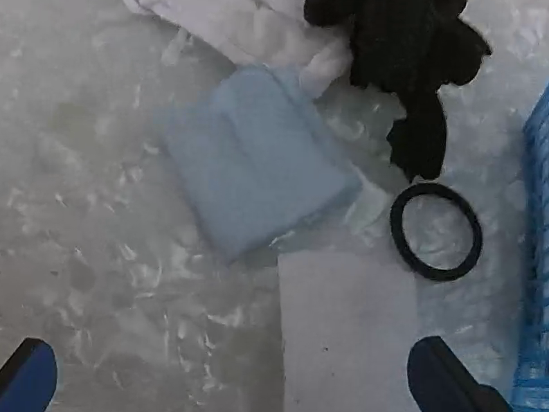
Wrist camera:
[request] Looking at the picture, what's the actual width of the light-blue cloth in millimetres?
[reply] Roughly 71 mm.
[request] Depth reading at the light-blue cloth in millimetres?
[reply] Roughly 189 mm.
